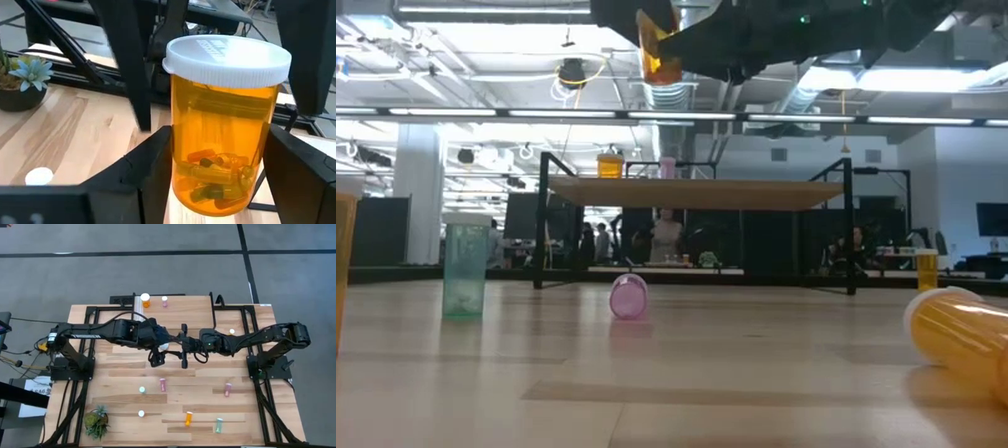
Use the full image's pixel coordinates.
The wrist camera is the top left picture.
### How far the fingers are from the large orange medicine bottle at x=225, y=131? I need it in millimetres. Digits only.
23

